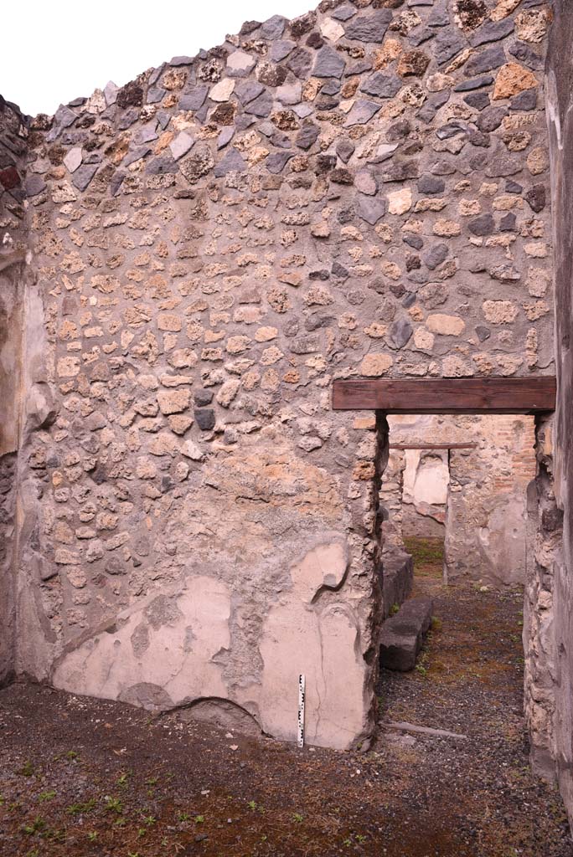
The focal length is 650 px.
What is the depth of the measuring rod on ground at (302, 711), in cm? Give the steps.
Endpoints: (302, 674), (300, 748)
True span ≈ 39.7 cm
Apparent span = √((302 - 300)² + (748 - 674)²) = 74 px
Depth = focal length × true span / apparent span = 650 × 39.7 / 74 = 348.7 cm
